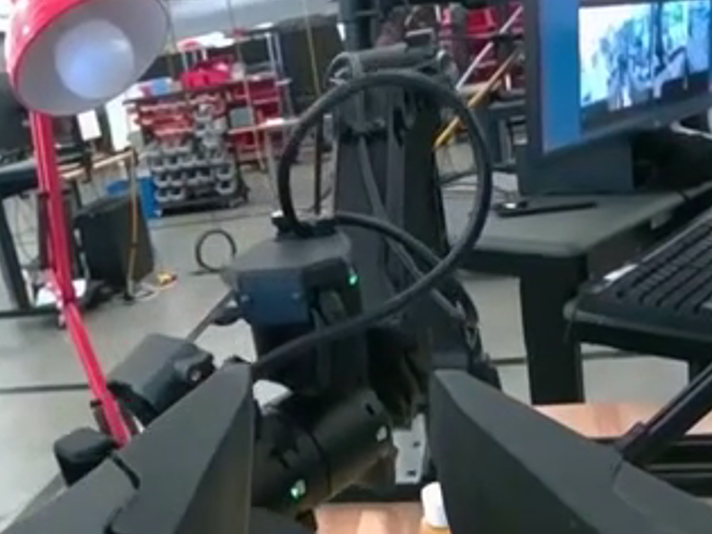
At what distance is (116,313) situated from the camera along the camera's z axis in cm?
402.4

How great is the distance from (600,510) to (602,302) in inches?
33.49

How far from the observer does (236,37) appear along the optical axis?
5448 millimetres

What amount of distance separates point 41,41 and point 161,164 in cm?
530.9

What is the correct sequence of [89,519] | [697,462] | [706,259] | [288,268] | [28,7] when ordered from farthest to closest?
[706,259], [697,462], [28,7], [288,268], [89,519]

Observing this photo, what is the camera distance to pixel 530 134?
2.944ft

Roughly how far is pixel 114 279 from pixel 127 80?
13.126 ft

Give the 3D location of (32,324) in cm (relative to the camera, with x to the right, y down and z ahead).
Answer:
(-187.4, 33.4, 405.4)

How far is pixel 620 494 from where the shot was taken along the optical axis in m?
0.070

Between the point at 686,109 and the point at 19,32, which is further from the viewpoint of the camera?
the point at 686,109

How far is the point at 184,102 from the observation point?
216.58 inches

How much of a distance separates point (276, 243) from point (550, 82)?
61.6cm

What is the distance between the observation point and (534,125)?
892 mm

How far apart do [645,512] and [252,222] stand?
5.292 meters

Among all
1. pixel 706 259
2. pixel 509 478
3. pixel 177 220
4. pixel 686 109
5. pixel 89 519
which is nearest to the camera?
pixel 89 519

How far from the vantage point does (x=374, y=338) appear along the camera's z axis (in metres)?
0.393

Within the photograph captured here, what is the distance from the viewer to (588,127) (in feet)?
3.187

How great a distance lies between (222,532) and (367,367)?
316 millimetres

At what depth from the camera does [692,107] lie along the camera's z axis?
1.226 meters

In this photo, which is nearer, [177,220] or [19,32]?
[19,32]

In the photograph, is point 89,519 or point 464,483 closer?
point 89,519

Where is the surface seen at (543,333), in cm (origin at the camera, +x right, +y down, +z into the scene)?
(24.2, 8.7, 99.1)

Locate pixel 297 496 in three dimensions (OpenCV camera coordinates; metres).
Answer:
(-0.028, 0.106, 0.336)
